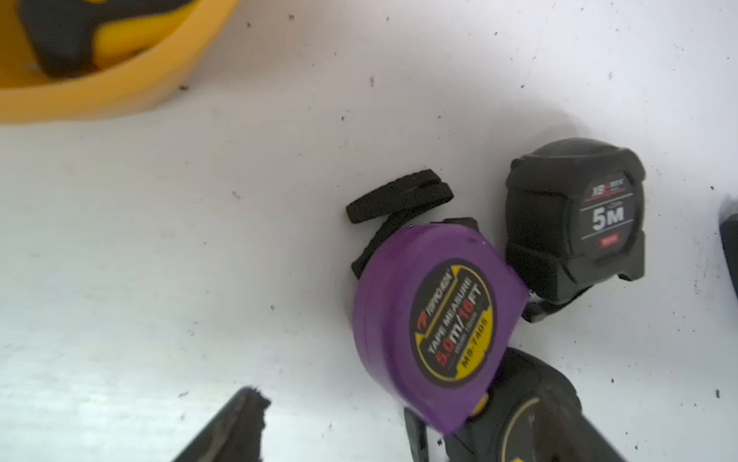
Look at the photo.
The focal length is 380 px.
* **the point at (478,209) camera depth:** 19 cm
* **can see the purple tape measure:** true
